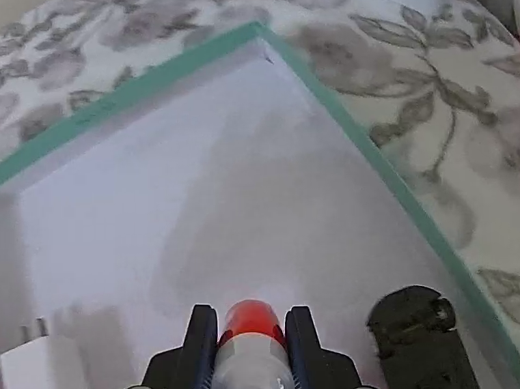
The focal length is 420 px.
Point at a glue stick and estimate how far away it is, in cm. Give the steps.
Position in the image: (251, 375)
Edge pixels: (214, 364), (289, 364)
Apparent span = 289 - 214 = 75 px
Physical span ≈ 1.7 cm
Distance = focal length × physical span / apparent span = 420 × 1.7 / 75 = 9.5 cm
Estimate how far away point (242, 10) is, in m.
0.29
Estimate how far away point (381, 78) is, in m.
0.24
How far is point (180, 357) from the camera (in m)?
0.09
